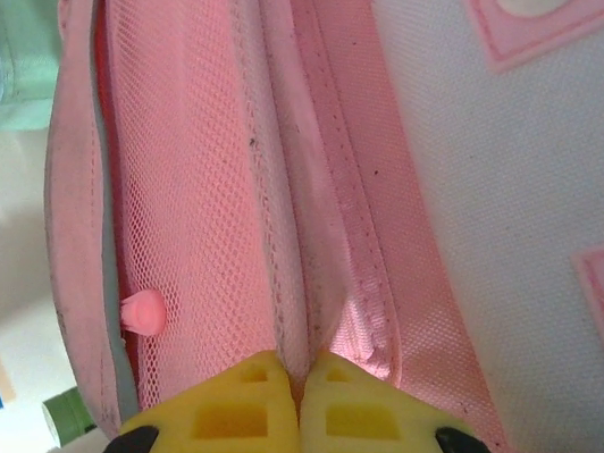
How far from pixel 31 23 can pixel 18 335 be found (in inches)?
16.28

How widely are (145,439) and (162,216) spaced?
79 mm

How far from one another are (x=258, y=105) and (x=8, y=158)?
599mm

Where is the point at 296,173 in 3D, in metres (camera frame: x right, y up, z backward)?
(-0.001, 0.012, -0.098)

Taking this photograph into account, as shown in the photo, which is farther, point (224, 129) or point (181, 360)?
point (181, 360)

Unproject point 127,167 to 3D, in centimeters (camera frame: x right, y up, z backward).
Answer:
(-5.7, 1.9, -14.2)

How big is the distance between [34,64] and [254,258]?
36.4 centimetres

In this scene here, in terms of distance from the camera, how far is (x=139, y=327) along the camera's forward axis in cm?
14.0

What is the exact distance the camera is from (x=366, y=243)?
0.399 feet

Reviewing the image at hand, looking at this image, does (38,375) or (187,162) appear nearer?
(187,162)

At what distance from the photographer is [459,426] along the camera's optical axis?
66 mm

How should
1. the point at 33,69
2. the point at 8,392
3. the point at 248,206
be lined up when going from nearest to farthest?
the point at 248,206, the point at 33,69, the point at 8,392

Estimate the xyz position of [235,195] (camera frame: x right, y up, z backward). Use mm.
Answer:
(-15, 7, -103)

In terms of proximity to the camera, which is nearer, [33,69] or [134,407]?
[134,407]

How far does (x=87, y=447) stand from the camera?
0.647 metres

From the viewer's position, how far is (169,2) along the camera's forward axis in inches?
4.57

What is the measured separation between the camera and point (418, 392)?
11.8 cm

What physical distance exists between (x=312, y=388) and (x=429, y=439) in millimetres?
21

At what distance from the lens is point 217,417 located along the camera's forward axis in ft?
0.235

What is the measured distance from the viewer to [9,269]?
56.6cm

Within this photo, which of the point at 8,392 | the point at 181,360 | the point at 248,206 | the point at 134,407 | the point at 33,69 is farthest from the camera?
the point at 8,392

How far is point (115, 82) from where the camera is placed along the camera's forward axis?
0.141m
